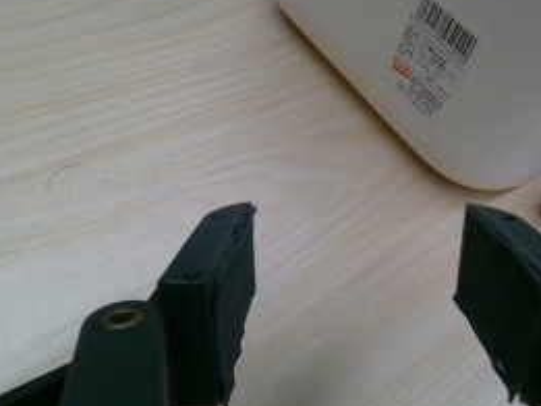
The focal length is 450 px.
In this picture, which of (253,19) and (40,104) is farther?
(253,19)

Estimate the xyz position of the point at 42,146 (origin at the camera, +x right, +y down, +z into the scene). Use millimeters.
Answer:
(-80, -20, 169)

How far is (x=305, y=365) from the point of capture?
0.434 ft

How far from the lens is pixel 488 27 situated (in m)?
0.126

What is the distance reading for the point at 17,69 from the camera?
18.9 cm

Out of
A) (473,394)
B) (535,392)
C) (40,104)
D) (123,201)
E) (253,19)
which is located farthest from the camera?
(253,19)

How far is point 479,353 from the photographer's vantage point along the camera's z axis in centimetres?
14.0

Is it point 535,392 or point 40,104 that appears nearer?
point 535,392

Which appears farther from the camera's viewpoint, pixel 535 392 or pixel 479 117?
pixel 479 117

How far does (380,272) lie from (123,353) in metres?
0.107

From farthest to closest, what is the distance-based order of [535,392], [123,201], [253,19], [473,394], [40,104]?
[253,19], [40,104], [123,201], [473,394], [535,392]

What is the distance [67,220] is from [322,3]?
12.8cm

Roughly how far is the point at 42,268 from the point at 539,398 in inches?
5.34

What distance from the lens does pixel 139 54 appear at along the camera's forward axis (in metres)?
0.203

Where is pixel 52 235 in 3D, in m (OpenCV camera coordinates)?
(-0.068, 0.010, 0.150)

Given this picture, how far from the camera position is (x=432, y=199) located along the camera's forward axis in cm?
17.5

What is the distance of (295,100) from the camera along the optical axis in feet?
0.651

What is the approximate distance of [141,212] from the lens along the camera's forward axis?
15.8 cm

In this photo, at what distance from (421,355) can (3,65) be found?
0.192 m

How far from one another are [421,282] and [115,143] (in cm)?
12.3

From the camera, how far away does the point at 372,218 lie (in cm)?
16.6

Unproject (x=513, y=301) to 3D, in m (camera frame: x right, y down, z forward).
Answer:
(0.043, 0.018, 0.075)

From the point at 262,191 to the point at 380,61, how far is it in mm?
67
